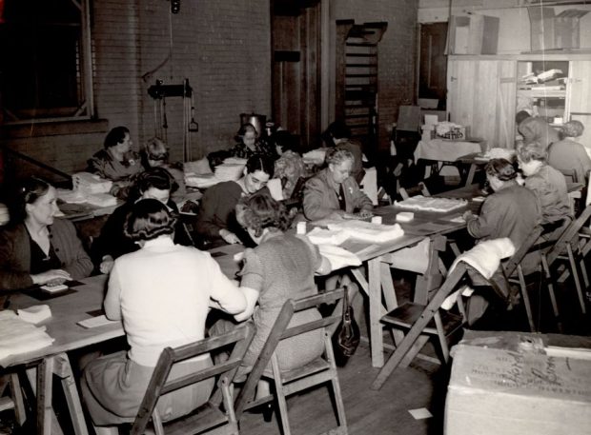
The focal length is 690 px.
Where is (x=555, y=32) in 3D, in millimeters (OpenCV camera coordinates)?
(4969, -3537, 13227)

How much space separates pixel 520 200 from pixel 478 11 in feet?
33.5

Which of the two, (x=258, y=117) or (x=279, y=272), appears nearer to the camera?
(x=279, y=272)

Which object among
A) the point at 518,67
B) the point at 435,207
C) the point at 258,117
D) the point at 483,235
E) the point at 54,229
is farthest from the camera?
the point at 518,67

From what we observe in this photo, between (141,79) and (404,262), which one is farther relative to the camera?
(141,79)

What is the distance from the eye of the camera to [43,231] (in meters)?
4.73

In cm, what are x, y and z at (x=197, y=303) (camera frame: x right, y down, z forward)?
(-48, 42, 341)

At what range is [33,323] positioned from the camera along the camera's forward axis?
3.71 metres

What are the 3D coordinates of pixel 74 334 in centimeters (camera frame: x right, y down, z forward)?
(-114, 60, 356)

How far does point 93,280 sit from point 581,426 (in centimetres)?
325

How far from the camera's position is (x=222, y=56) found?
11305 mm

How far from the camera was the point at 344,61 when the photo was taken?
1404cm

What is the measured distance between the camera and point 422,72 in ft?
54.9

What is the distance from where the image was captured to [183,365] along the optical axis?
3408 millimetres

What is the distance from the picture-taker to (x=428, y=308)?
15.1 feet

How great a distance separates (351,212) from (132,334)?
3500 millimetres

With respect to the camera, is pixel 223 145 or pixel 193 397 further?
pixel 223 145

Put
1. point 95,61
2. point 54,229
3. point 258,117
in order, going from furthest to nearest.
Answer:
point 258,117, point 95,61, point 54,229

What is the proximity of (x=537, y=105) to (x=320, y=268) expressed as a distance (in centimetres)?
1095

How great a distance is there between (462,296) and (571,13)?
926 centimetres

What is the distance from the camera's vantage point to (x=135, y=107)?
1007cm

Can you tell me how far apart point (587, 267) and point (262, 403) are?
5.32m

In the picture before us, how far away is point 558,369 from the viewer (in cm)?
227
